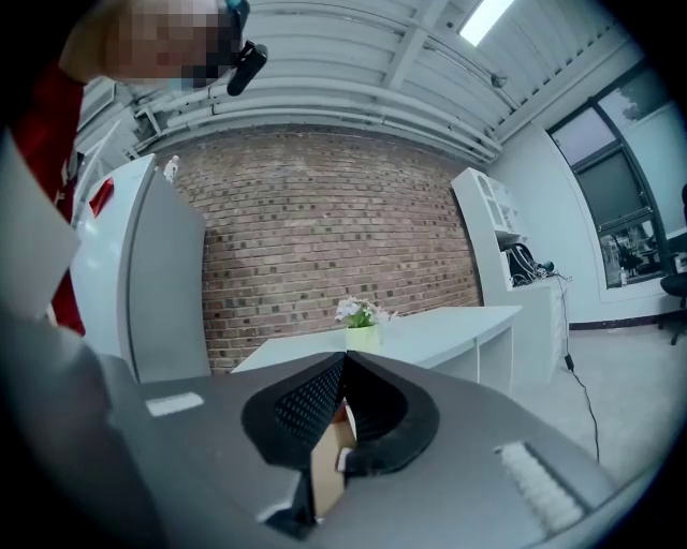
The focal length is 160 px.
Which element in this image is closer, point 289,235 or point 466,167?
point 289,235

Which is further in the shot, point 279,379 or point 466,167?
point 466,167

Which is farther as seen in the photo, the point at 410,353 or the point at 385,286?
the point at 385,286

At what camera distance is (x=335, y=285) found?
974 mm

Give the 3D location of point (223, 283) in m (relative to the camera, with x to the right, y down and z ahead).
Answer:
(-0.713, 0.064, 0.826)

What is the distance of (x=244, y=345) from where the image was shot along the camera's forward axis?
790mm

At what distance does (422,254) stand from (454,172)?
128.7 cm

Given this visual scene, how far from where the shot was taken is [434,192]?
1.323 meters

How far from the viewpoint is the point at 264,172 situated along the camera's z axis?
1.003 metres

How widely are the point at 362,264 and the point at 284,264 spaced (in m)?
0.481

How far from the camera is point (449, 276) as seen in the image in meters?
1.180

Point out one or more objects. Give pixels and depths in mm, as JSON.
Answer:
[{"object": "desk", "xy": [440, 328], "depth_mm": 604}]

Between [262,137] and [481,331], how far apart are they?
1897mm

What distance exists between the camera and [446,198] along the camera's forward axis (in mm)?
1346

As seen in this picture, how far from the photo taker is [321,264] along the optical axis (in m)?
0.980

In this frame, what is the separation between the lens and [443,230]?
1.258 m

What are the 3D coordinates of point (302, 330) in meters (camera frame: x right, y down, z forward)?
(-0.243, 0.334, 0.883)

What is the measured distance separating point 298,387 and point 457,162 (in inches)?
100.45
